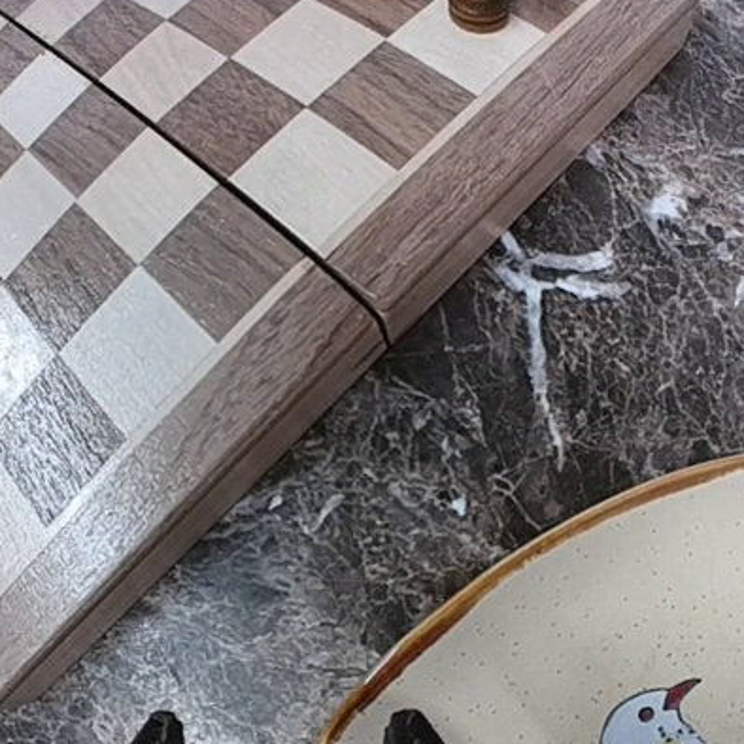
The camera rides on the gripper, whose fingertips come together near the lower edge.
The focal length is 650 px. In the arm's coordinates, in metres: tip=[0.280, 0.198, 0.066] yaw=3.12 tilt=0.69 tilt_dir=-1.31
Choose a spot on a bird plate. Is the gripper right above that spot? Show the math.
Bird plate: at (678, 676)
Where the gripper would land: (338, 674)
Error right in the image ~ 0.079 m
Error up in the image ~ -0.002 m
Image right, in the arm's axes = (cos(yaw), sin(yaw)) = (cos(3.12), sin(3.12)) = (-1.000, 0.022)
Image up, in the arm's axes = (-sin(yaw), cos(yaw)) = (-0.022, -1.000)
Move = error right * image right + error up * image up = 0.079 * (-1.000, 0.022) + (-0.002) * (-0.022, -1.000) = (-0.079, 0.004) m
Goal = tip + move = (0.280, 0.198) + (-0.079, 0.004) = (0.201, 0.202) m
Length of the move = sqrt((-0.079)**2 + 0.004**2) = 0.079 m
Lined up (within 0.02 m)? 0.079 >= 0.02, so no
